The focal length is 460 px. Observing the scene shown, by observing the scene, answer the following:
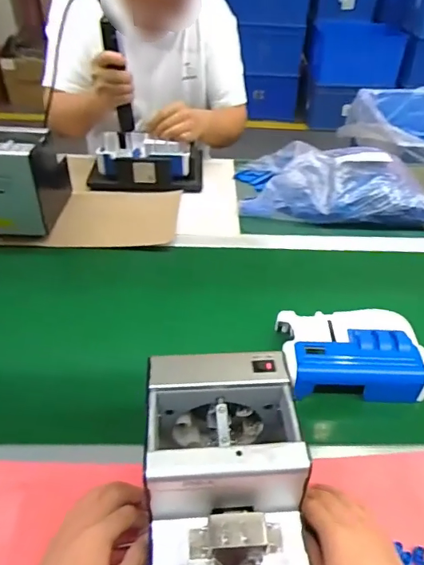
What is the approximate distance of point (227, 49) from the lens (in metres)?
1.17

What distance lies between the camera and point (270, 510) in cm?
35.8

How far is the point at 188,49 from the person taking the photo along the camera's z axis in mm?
1151

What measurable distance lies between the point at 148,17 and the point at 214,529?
101.3 centimetres

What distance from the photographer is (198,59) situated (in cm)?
116.4

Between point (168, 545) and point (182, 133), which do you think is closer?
point (168, 545)

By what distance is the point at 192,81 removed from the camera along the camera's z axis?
1.19 m

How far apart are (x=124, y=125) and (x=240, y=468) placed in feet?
2.72

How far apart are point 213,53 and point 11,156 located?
631 millimetres

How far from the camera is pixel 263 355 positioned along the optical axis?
1.384 ft

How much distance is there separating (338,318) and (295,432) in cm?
30.0

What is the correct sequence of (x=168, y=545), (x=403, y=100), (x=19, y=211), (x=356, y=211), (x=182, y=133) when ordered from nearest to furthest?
(x=168, y=545)
(x=19, y=211)
(x=356, y=211)
(x=182, y=133)
(x=403, y=100)

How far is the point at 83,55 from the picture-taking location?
1.13 metres

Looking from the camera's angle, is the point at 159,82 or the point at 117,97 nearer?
the point at 117,97

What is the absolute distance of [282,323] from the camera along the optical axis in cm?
64.1

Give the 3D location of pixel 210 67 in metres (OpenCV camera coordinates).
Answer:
(-0.001, -0.507, 1.167)

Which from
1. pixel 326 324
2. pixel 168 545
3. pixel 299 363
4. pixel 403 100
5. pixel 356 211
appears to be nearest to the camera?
pixel 168 545

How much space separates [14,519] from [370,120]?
1.32m

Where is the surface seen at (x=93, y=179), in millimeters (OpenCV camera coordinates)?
(-242, -206, 990)

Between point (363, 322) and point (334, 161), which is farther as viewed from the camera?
point (334, 161)

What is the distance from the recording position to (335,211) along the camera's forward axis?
875 mm

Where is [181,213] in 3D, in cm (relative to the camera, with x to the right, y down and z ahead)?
(-5.6, -12.8, 90.3)

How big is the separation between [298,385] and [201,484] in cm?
24.5
